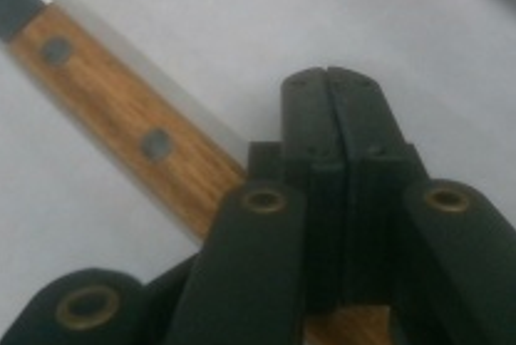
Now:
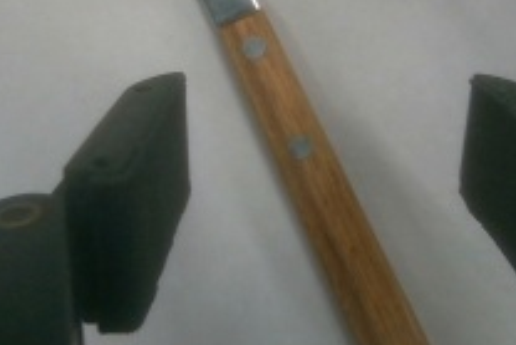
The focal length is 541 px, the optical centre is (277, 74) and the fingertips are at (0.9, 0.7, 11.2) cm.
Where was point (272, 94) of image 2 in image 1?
[98, 95]
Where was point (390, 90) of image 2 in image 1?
[249, 70]
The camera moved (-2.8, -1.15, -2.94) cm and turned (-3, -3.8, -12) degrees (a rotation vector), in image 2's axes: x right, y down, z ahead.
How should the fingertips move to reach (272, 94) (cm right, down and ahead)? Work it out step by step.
In image 1: (98, 95)
Lens distortion: small
With the camera's turn undone = (98, 95) rotated by (3, 3.8, 12) degrees = (139, 33)
Parallax in x = 139 - 272 = -133 px
Pixels from centre = 139 - 277 = -138 px
Depth = (focal length * move right - pixels from centre * move ahead) / parallax = (541 * (-2.8) - (-138) * (-2.94)) / (-133) = (-1514.8 - 405.72) / (-133) = -1920.52 / (-133) = 14.4 cm
Right of the camera = (x - centre x) * depth / focal length = (272 - 277) * 14.4 / 541 = -0.1 cm
Down from the camera = (y - centre y) * depth / focal length = (94 - 74) * 14.4 / 541 = 0.5 cm
From the fingertips = (right, down, depth) - fingertips = (-0.1, 0.5, 14.4) - (0.9, 0.7, 11.2) = (-1.0, -0.2, 3.2) cm
If I closed now, would that point be between the fingertips? no
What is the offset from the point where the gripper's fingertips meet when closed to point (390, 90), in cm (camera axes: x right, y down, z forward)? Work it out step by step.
In image 1: (249, 70)
Lens distortion: small
With the camera's turn undone = (249, 70) rotated by (3, 3.8, 12) degrees = (289, 40)
Parallax in x = 289 - 390 = -101 px
Pixels from centre = 289 - 277 = 12 px
Depth = (focal length * move right - pixels from centre * move ahead) / parallax = (541 * (-2.8) - 12 * (-2.94)) / (-101) = (-1514.8 - (-35.28)) / (-101) = -1479.52 / (-101) = 14.6 cm
Right of the camera = (x - centre x) * depth / focal length = (390 - 277) * 14.6 / 541 = 3.0 cm
Down from the camera = (y - centre y) * depth / focal length = (90 - 74) * 14.6 / 541 = 0.4 cm
From the fingertips = (right, down, depth) - fingertips = (3.0, 0.4, 14.6) - (0.9, 0.7, 11.2) = (2.1, -0.3, 3.4) cm
If I closed now, would that point be between the fingertips? no
